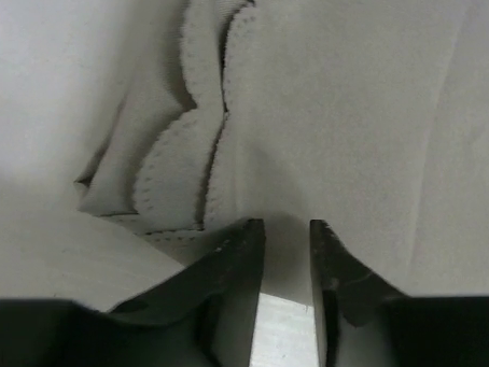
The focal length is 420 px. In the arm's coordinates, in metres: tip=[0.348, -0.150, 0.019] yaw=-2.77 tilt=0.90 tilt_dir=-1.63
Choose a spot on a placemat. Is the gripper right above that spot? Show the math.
Placemat: pixel (413, 80)
Spot straight below the gripper: (276, 222)
Gap right in the picture ~ 0.063 m
Gap up in the picture ~ 0.056 m
Picture right, in the arm's axes = (cos(yaw), sin(yaw)) = (cos(-2.77), sin(-2.77)) = (-0.932, -0.363)
Picture up, in the arm's axes = (-sin(yaw), cos(yaw)) = (0.363, -0.932)
Move = gap right * picture right + gap up * picture up = 0.063 * (-0.932, -0.363) + 0.056 * (0.363, -0.932) = (-0.038, -0.075) m
Goal = tip + move = (0.348, -0.150) + (-0.038, -0.075) = (0.310, -0.225) m
Length of the move = sqrt((-0.038)**2 + (-0.075)**2) = 0.084 m
Lined up (within 0.02 m)? 0.084 >= 0.02, so no
